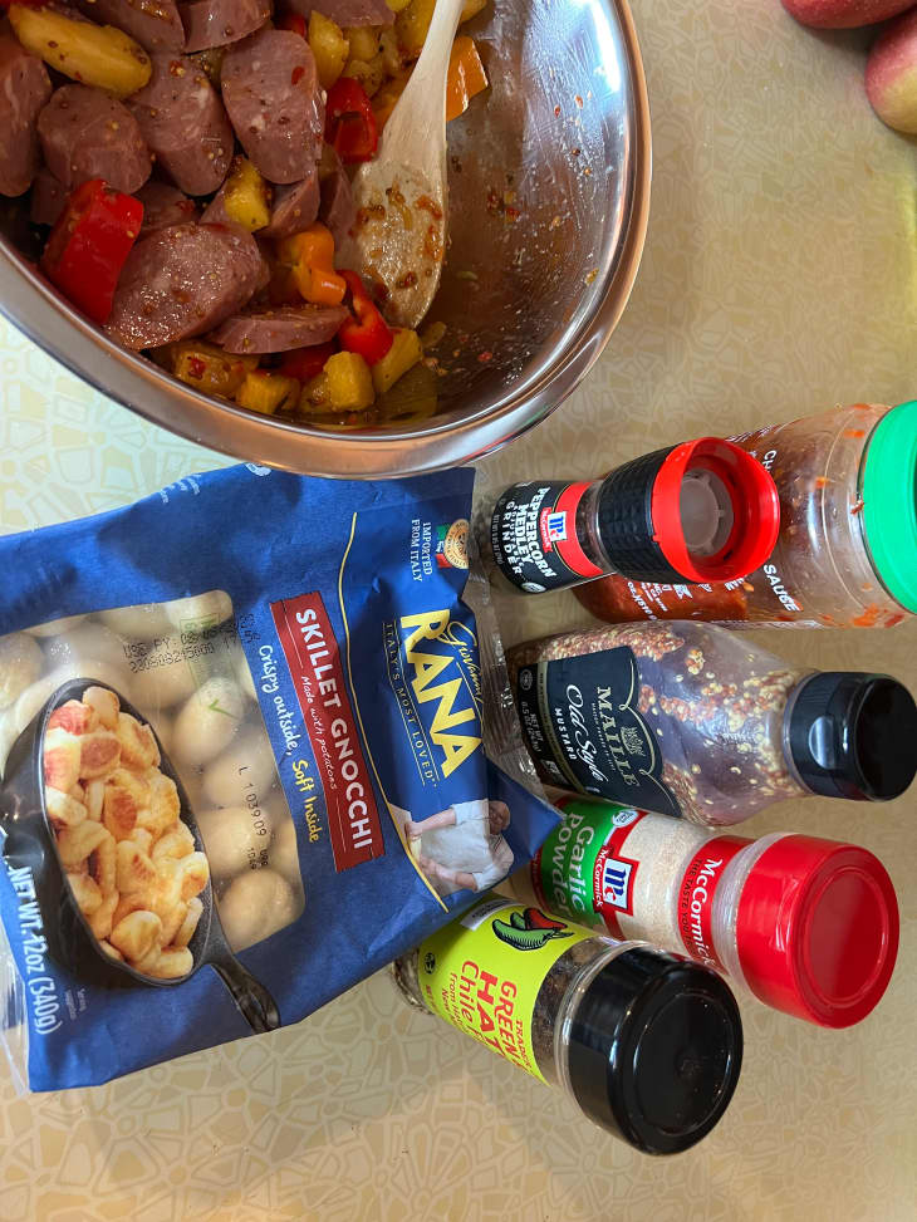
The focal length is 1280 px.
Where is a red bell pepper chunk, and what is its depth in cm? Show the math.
Pixel: (92, 246)
Edge pixels: (78, 308), (104, 183)
Apparent size = sqrt((104 - 78)**2 + (308 - 183)**2) = 128 px
Actual size ~ 3.2 cm
Distance from the camera = focal length * actual size / apparent size = 1280 * 3.2 / 128 = 32.0 cm
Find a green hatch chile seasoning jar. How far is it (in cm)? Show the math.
Pixel: (588, 1017)
Edge pixels: (427, 940), (734, 1088)
Apparent size = sqrt((734 - 427)**2 + (1088 - 940)**2) = 341 px
Actual size ~ 8.4 cm
Distance from the camera = focal length * actual size / apparent size = 1280 * 8.4 / 341 = 31.5 cm
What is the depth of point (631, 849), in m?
0.36
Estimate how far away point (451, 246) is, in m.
0.40
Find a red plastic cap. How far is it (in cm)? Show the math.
Pixel: (819, 931)
Edge pixels: (807, 838), (832, 1026)
Apparent size = sqrt((832 - 807)**2 + (1026 - 838)**2) = 190 px
Actual size ~ 4.9 cm
Distance from the camera = focal length * actual size / apparent size = 1280 * 4.9 / 190 = 33.0 cm
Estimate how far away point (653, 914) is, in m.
0.35
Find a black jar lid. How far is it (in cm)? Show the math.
Pixel: (656, 1049)
Edge pixels: (653, 951), (658, 1152)
Apparent size = sqrt((658 - 653)**2 + (1152 - 951)**2) = 201 px
Actual size ~ 4.9 cm
Distance from the camera = focal length * actual size / apparent size = 1280 * 4.9 / 201 = 31.2 cm
